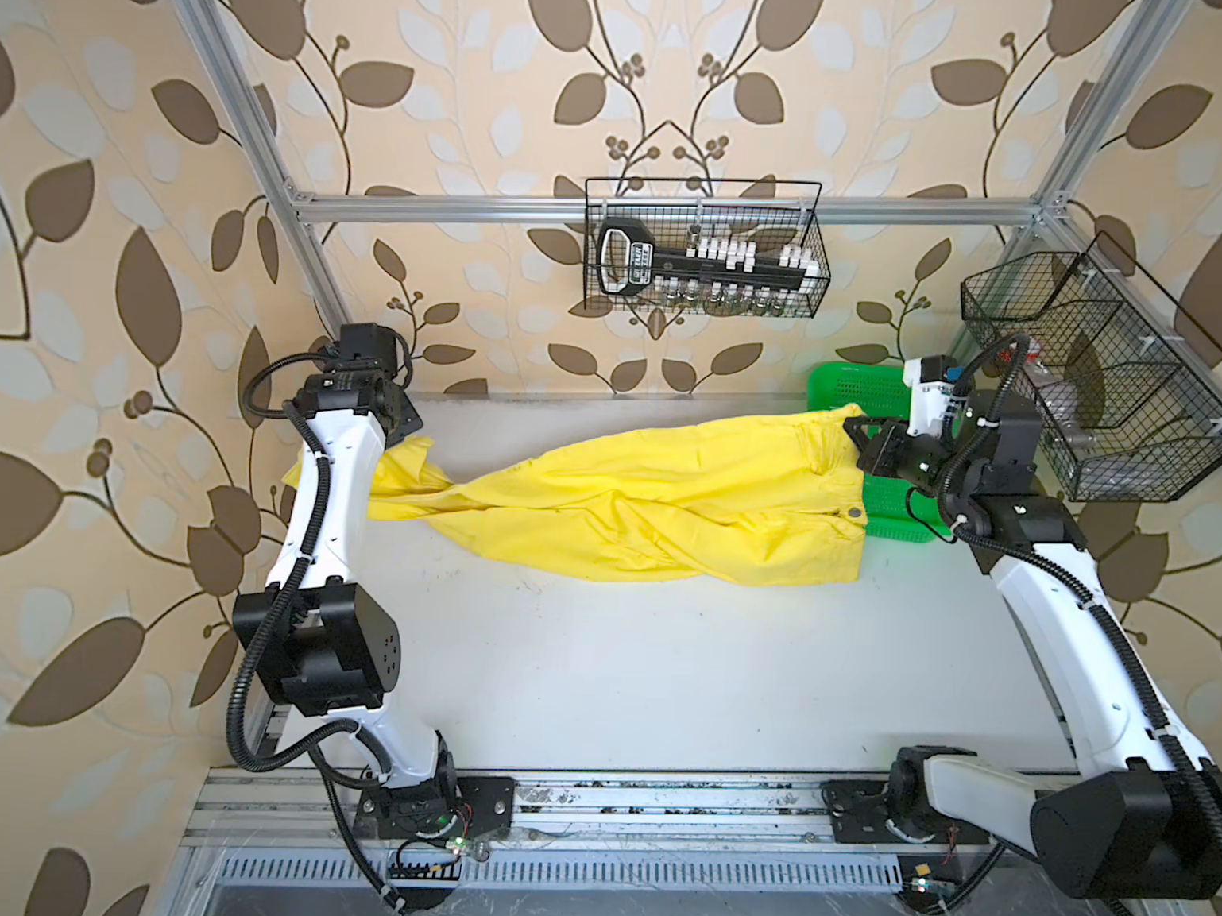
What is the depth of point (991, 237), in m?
0.994
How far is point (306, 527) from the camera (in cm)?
48.1
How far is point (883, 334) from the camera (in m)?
1.141
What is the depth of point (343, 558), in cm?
47.3
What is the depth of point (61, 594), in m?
0.579
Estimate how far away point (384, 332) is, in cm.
66.3
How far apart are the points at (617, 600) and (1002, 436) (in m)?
0.612
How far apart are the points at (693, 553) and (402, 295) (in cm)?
70.6
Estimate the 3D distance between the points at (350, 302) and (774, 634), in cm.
95.2
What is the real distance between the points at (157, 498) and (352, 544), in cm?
38.4
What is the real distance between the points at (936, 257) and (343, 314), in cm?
106.9
